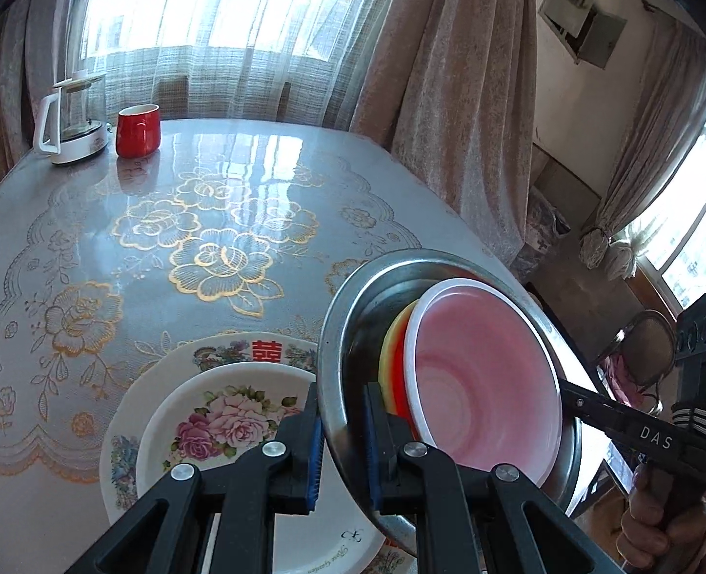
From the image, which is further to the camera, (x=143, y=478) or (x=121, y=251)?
(x=121, y=251)

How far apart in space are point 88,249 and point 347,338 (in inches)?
13.01

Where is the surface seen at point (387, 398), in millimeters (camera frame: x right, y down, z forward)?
(13, 41, 104)

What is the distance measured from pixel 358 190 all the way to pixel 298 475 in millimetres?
515

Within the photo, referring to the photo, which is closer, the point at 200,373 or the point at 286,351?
the point at 200,373

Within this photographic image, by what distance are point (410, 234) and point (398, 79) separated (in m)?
0.713

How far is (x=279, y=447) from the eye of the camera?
0.242ft

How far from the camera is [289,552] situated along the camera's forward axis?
12.3 cm

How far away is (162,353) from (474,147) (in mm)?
1141

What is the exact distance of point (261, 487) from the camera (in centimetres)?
5.8

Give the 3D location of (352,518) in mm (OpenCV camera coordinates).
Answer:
(1, 144, 147)

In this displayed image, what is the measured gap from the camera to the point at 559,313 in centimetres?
184.9

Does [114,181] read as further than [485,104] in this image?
No

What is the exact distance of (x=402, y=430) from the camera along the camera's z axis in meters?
0.085

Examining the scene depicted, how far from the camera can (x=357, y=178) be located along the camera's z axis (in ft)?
1.864

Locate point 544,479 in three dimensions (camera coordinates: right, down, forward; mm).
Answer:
(99, 94, 105)

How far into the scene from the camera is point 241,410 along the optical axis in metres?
0.181

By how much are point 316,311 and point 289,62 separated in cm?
96.8

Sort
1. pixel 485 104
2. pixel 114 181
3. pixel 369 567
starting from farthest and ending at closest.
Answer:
pixel 485 104 > pixel 114 181 > pixel 369 567

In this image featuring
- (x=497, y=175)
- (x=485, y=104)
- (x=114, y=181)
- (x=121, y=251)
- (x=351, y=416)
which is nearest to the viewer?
(x=351, y=416)

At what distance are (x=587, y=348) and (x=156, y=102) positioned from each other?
107.08 inches

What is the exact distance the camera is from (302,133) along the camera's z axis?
69.9 cm

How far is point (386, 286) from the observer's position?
0.151 metres
